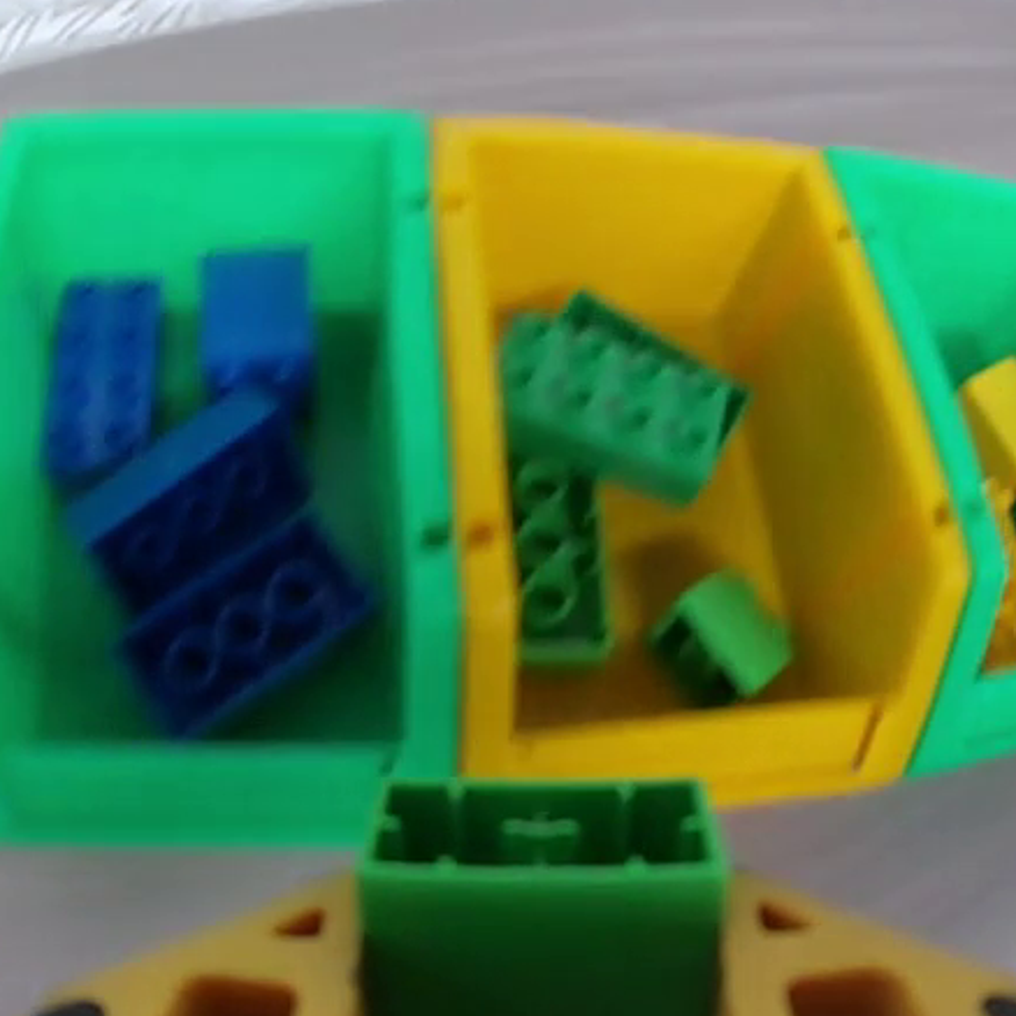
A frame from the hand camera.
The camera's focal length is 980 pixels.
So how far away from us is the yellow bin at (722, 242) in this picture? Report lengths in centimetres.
~29.8 cm
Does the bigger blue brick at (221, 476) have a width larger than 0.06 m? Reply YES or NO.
NO
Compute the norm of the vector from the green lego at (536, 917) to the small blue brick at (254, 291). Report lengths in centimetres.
~22.3 cm
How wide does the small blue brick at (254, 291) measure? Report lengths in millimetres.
~31 mm
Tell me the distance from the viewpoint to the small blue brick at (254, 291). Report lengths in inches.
~10.4 in
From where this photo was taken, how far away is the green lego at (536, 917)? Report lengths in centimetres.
~7.2 cm
